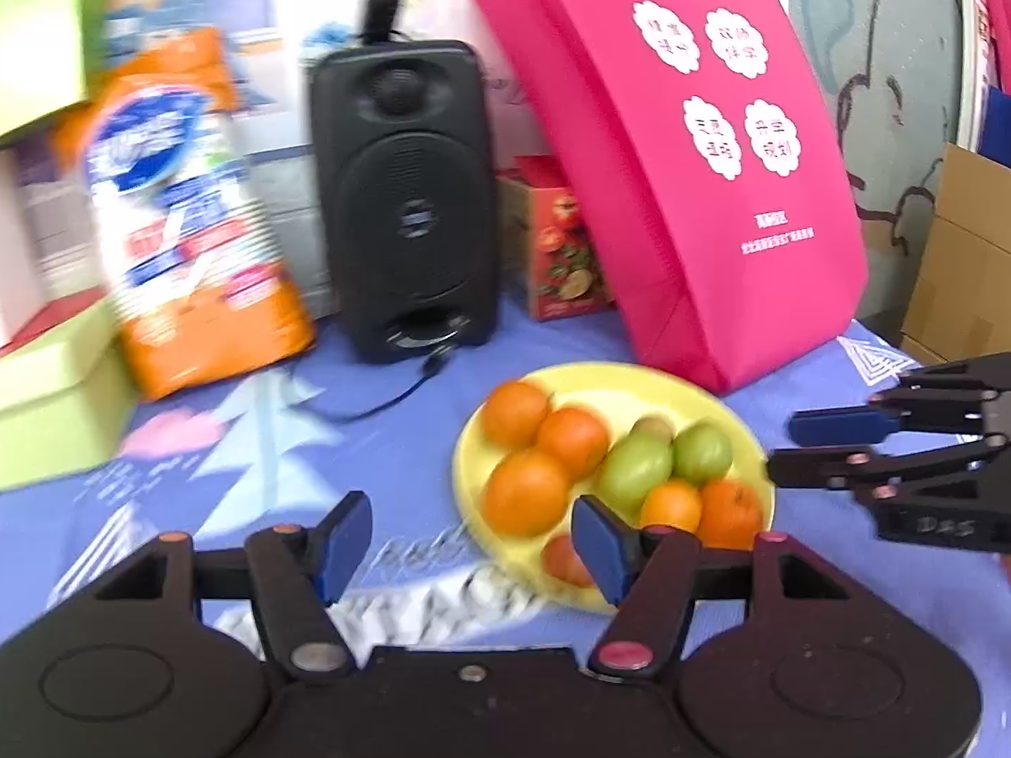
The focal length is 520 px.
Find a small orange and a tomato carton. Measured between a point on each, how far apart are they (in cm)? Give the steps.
Small orange: at (526, 495), depth ≈ 24.3 cm
Tomato carton: at (549, 258), depth ≈ 40.8 cm
Difference across the image ≈ 15.6 cm
Depth difference = 40.8 − 24.3 = 16.5 cm
Total distance = √(difference across the image² + depth difference²) = √(15.6² + 16.5²) = 22.7 cm
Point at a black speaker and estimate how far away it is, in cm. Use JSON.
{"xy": [398, 113], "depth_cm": 31.4}
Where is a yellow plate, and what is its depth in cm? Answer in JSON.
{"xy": [623, 394], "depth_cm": 34.4}
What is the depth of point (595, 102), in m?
0.315
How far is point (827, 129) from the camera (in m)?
0.387
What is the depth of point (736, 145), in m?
0.363
